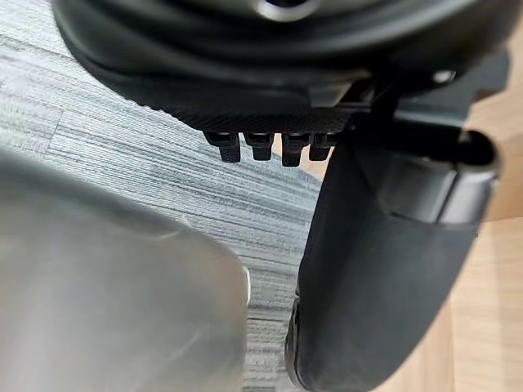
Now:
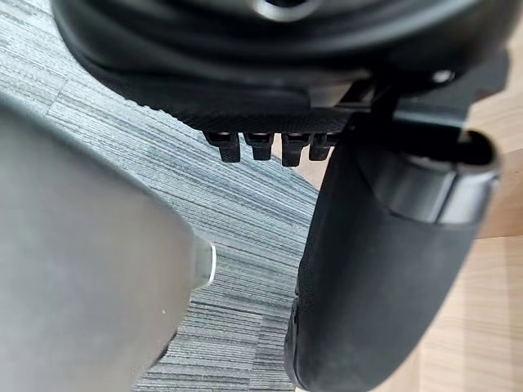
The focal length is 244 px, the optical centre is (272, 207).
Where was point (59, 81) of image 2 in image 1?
[55, 113]
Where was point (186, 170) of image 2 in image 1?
[191, 183]
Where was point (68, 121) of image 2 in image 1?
[69, 151]
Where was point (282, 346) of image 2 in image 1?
hidden
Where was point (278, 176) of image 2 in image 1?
[284, 176]
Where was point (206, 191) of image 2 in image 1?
[213, 202]
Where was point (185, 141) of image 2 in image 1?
[187, 154]
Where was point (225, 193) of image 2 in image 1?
[233, 202]
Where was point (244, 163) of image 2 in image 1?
[246, 165]
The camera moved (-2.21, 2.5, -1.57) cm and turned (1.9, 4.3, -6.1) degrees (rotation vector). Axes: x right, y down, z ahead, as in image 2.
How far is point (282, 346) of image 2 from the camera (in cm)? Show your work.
Same point in image 1: hidden, so can't triangulate
Depth by eye ≈ 54.4 cm
